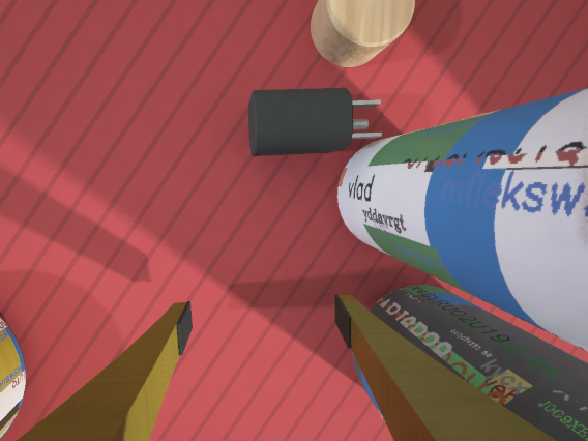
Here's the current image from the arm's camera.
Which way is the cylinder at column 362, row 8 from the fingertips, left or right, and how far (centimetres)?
right 4 centimetres
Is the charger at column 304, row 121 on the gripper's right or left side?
right
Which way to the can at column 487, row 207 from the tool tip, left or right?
right
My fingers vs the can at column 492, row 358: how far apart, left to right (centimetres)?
right 7 centimetres
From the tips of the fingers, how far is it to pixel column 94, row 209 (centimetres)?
9 centimetres
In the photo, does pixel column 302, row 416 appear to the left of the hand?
nope
